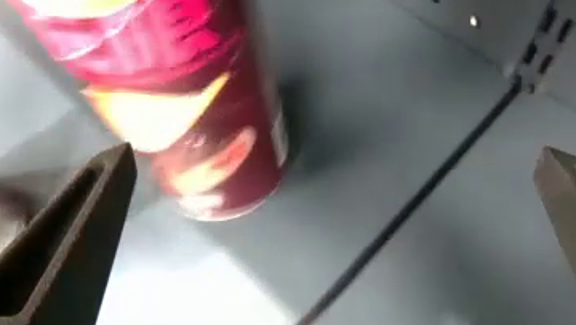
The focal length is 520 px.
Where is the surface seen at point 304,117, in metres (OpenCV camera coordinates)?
(0.009, -0.024, 0.285)

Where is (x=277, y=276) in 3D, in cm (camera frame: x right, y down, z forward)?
(-0.5, 5.4, 24.9)

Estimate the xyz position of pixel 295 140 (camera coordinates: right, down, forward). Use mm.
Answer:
(3, -12, 280)

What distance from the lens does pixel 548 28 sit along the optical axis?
0.804ft

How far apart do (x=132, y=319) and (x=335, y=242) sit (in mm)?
102

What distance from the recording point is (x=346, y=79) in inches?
11.53

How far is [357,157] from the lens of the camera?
27.4cm

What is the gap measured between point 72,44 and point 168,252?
0.141 meters

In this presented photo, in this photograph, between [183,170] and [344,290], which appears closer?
[183,170]

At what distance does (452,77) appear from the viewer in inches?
11.20

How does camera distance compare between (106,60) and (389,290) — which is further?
(389,290)

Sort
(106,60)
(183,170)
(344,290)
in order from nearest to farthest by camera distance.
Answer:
(106,60) → (183,170) → (344,290)

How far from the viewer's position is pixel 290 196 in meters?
0.267

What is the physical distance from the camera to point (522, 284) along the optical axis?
239 millimetres

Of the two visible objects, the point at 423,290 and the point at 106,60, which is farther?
the point at 423,290

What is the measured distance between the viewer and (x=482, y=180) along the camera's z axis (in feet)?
0.861

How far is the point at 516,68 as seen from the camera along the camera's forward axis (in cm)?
27.4

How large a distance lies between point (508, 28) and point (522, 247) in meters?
0.109

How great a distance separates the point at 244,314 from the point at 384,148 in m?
0.111

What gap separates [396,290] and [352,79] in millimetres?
119

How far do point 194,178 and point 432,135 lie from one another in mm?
134

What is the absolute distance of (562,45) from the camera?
0.246 meters

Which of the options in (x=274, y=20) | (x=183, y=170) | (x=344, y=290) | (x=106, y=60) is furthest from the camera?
(x=274, y=20)
